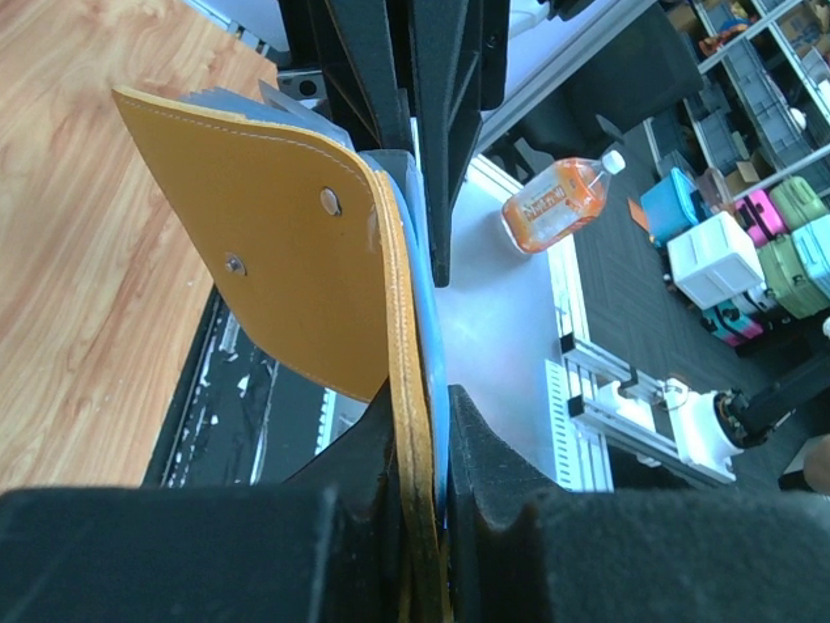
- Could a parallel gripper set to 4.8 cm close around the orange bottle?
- no
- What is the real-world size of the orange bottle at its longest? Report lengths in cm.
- 20.3 cm
